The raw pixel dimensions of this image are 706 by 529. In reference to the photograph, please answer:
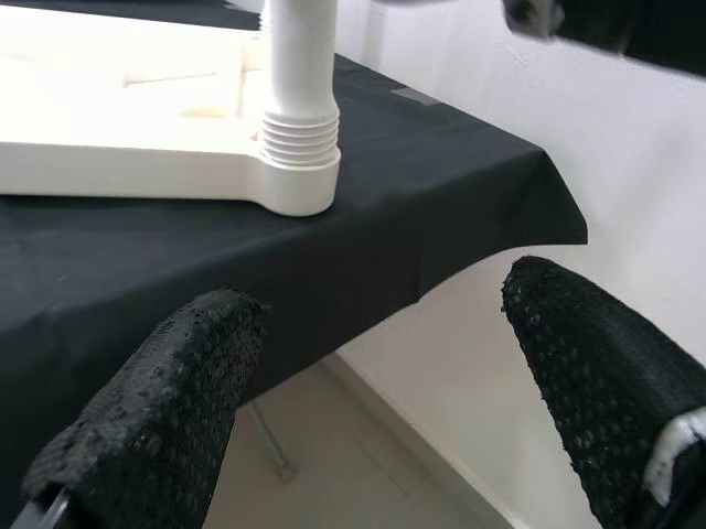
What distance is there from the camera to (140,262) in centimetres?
24.6

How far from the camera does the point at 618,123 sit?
1.426 ft

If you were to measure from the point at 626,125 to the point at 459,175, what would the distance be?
0.18 metres

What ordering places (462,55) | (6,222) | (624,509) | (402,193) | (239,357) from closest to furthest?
(624,509) → (239,357) → (6,222) → (402,193) → (462,55)

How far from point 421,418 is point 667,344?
0.85 meters

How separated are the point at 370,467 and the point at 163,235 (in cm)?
72.4

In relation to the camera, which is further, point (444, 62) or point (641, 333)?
point (444, 62)

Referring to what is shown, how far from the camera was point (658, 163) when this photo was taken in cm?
41.7

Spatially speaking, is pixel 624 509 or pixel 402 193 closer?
pixel 624 509

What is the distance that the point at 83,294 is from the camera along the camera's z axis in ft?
0.72

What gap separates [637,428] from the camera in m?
0.06

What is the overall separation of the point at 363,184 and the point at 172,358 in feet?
0.96

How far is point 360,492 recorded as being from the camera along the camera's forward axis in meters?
0.82

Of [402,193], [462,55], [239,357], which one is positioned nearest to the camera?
[239,357]

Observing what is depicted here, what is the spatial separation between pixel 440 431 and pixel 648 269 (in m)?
0.52

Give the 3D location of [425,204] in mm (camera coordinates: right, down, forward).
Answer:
(56, -48, 367)

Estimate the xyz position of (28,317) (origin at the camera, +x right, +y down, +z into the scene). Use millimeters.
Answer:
(-153, 25, 206)

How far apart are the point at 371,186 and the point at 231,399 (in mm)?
279

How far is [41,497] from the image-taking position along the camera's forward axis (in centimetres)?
5.3

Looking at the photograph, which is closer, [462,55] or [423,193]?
[423,193]

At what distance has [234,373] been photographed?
0.278 feet

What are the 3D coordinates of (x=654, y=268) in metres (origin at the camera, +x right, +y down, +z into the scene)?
(0.298, 0.005, 0.444)

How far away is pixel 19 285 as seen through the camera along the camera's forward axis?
0.22 m
